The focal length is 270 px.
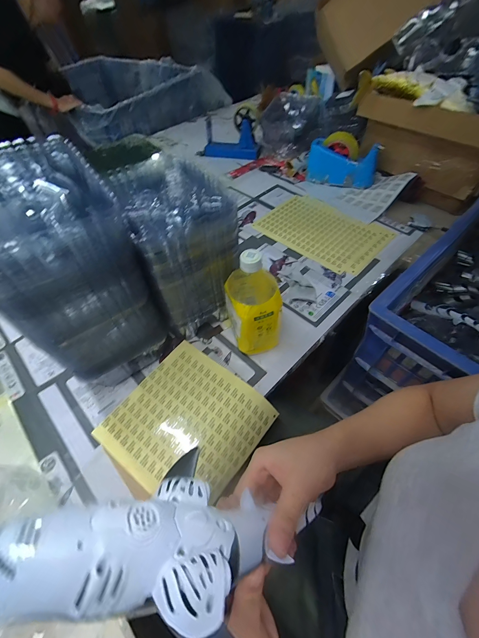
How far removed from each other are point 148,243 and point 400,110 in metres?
0.767

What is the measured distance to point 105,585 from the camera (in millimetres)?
148

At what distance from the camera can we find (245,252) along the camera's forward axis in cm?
38.0

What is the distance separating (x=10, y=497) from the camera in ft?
1.180

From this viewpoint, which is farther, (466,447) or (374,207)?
(374,207)

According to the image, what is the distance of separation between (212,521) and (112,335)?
28.5 cm

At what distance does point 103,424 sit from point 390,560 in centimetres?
39.7

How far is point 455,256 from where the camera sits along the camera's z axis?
64.8 cm

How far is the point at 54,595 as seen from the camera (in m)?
0.141

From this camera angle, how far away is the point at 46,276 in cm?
27.9

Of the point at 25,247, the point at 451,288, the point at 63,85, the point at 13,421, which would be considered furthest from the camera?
the point at 63,85

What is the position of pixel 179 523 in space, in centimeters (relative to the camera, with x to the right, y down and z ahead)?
(-4.0, 13.6, 18.0)

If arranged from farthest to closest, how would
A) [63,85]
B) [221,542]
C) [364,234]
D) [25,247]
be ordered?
[63,85]
[364,234]
[25,247]
[221,542]

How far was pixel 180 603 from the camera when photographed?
0.150 metres

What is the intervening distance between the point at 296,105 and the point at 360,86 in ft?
0.946

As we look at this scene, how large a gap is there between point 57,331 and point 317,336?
426 mm

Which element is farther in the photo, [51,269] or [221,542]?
[51,269]

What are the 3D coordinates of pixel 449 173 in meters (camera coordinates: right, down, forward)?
(0.538, -0.374, 0.693)

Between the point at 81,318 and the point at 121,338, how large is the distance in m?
0.077

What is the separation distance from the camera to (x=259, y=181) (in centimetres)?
87.0

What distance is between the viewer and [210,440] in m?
0.419

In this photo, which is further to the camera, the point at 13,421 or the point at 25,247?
the point at 13,421

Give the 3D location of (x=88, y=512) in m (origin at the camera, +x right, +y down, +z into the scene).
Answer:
(-0.090, 0.116, 0.162)
